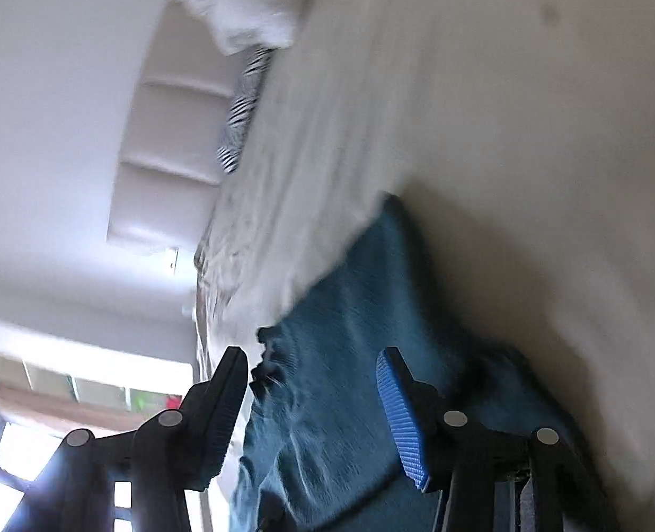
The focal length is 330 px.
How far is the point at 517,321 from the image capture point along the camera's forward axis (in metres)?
0.13

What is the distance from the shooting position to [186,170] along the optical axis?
4.850 feet

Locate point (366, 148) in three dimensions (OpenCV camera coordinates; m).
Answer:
(0.037, -0.109, 0.293)

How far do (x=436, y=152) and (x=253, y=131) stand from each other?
0.97m

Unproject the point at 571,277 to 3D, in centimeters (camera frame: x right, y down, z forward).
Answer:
(10.1, 0.4, 10.9)

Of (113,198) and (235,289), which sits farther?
(113,198)

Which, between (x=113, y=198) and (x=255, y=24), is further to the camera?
(x=113, y=198)

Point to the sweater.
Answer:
(340, 407)

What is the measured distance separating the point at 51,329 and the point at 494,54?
2.36 meters

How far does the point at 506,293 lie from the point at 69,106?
197.6cm

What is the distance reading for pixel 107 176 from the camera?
147.2 centimetres

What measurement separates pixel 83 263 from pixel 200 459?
220.3 centimetres

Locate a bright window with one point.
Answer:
(24, 452)

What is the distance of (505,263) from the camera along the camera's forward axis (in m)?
0.14

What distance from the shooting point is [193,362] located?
1.88 metres

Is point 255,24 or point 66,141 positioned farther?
point 66,141

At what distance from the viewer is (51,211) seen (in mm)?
1447

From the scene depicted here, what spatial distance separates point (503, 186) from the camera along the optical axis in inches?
5.91

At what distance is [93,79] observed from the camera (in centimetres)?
116.5
